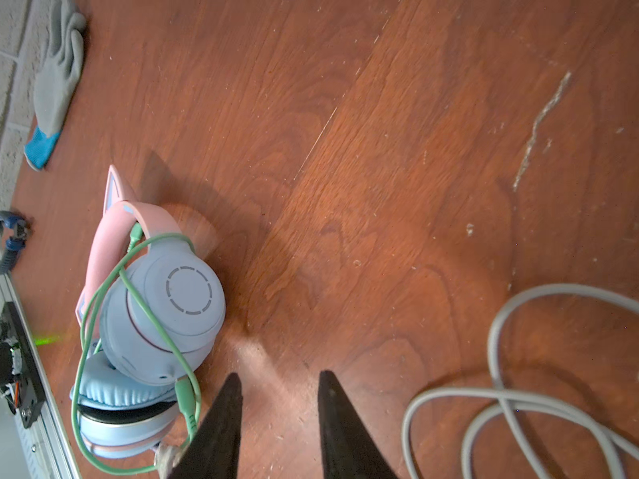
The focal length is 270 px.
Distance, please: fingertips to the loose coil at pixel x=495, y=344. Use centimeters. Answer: 11.1
